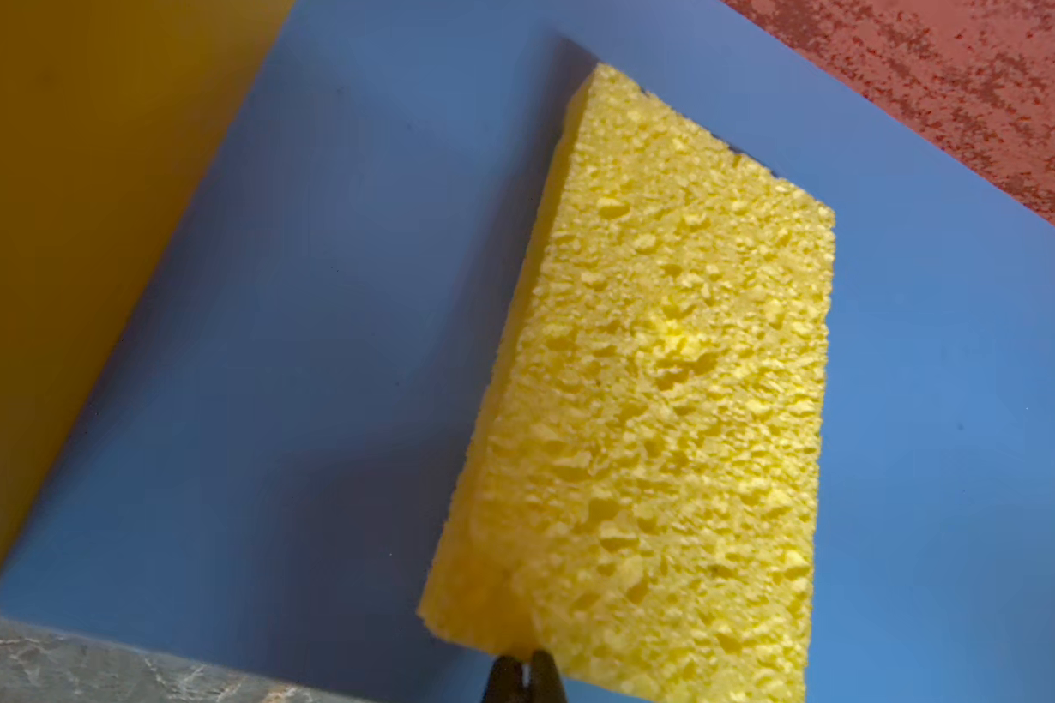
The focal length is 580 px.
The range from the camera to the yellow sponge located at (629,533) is 0.11 m.
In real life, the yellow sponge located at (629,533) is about 0.12 m long.
